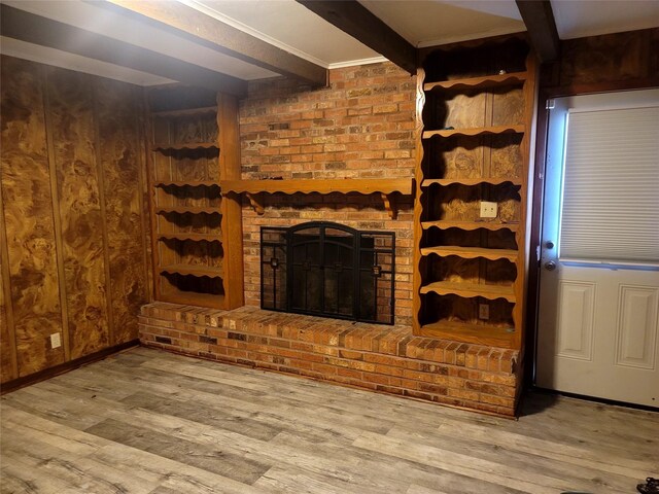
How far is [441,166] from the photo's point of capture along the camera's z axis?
324 cm

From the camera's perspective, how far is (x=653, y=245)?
2.79m

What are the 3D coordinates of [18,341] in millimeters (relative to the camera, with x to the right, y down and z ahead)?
(-2256, 682, 3264)

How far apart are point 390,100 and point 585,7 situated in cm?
130

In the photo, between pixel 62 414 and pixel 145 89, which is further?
pixel 145 89

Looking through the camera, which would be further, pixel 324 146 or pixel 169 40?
pixel 324 146

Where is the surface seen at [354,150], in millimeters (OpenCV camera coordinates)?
(194, -739, 3461)

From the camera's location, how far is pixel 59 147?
348 centimetres

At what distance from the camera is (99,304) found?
3846mm

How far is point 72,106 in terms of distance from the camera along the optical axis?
3.57 metres

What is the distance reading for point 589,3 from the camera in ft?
7.59

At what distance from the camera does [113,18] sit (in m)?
2.49

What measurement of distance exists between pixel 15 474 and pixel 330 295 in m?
2.24

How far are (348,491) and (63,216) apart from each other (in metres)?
2.94

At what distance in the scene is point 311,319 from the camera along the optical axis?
3.64m

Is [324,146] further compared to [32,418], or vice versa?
[324,146]

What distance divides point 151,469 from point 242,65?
277 centimetres

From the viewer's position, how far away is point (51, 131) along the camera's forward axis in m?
3.42

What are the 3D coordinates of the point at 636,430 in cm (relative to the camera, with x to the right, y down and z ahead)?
(179, 107, 262)

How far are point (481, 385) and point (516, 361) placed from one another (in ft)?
0.86

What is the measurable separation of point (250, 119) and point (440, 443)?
2.88 m
